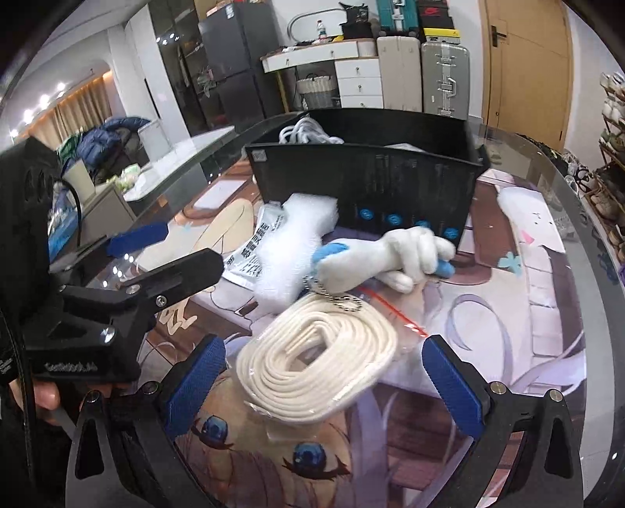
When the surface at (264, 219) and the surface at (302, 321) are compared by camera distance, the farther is the surface at (264, 219).
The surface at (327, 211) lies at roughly seventeen centimetres from the camera.
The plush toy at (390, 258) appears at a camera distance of thirteen centimetres.
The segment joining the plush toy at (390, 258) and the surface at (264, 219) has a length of twelve centimetres.
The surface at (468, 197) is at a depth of thirteen centimetres.
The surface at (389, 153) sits thirteen centimetres from the camera.
